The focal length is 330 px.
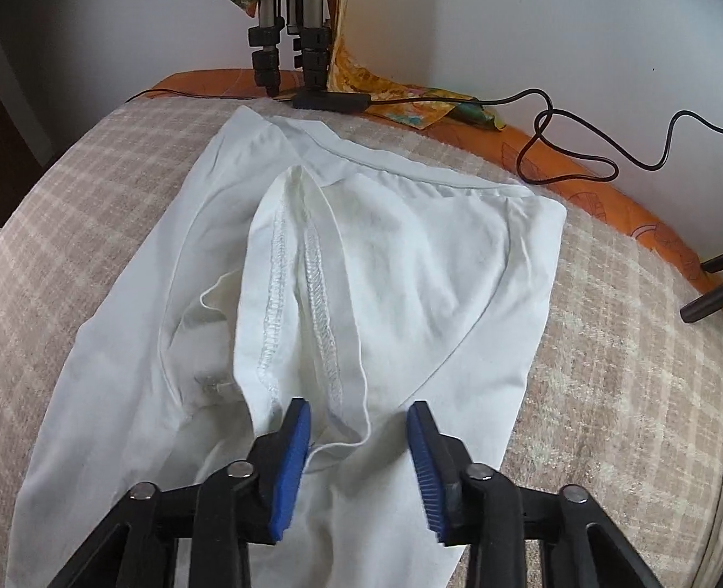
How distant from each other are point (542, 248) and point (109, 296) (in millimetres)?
255

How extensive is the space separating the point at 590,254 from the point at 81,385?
1.099 feet

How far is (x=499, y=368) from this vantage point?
5.54 inches

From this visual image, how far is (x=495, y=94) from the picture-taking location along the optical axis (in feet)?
0.83

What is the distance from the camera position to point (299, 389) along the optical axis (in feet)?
0.41

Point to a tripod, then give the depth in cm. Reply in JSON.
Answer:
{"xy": [314, 52], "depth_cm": 23.4}

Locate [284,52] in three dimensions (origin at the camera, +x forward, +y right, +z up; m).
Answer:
(0.315, -0.089, 0.292)

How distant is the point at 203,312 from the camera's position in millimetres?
141

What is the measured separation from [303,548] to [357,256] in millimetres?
131

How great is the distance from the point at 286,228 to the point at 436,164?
13.3 centimetres

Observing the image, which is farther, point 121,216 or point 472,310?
point 121,216

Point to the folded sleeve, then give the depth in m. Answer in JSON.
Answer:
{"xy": [298, 279], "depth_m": 0.137}

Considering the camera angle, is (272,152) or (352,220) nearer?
(352,220)

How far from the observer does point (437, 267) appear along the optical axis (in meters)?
0.17

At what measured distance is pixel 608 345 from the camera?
0.518 ft

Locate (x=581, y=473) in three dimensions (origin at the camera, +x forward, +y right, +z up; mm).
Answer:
(122, 112, -87)

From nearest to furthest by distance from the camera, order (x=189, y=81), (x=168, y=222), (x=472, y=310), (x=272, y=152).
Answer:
(x=472, y=310)
(x=168, y=222)
(x=272, y=152)
(x=189, y=81)

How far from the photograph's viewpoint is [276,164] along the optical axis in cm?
21.4

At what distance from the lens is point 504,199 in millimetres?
188
